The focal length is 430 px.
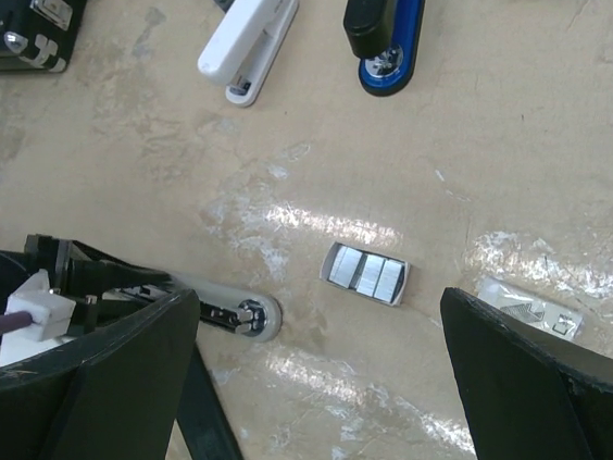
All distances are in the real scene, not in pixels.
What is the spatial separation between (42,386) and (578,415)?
0.088m

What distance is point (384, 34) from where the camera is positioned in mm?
271

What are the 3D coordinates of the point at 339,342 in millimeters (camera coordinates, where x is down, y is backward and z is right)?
(79, -297, 23)

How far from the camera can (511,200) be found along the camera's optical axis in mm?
264

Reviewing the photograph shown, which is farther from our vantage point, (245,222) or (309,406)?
(245,222)

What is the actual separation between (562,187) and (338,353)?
0.178m

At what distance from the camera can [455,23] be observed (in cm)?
30.3

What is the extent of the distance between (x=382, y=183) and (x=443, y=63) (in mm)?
95

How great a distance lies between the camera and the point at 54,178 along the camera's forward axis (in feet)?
1.577

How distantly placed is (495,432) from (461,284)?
17.5cm

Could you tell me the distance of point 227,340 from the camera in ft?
1.109

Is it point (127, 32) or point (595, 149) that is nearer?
point (595, 149)

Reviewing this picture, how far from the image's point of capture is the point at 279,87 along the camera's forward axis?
363 millimetres

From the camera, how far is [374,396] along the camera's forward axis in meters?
0.278

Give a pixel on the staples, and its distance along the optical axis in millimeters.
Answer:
[366, 274], 285 millimeters

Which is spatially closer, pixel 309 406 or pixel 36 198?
pixel 309 406

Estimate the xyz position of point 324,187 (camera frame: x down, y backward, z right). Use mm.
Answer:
(-32, -325, 14)

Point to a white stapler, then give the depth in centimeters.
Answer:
(250,39), 33.9 centimeters

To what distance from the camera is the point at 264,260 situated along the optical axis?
1.106 ft

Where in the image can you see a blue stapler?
[384,28]
